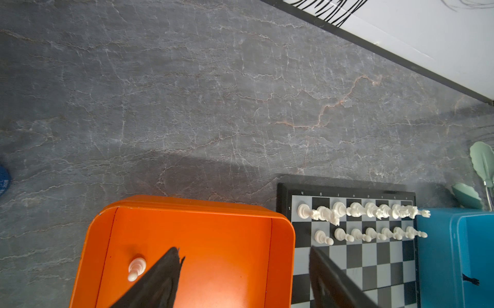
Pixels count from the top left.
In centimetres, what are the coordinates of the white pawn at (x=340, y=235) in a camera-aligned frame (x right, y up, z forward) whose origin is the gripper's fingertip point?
(13.6, -5.5, 15.2)

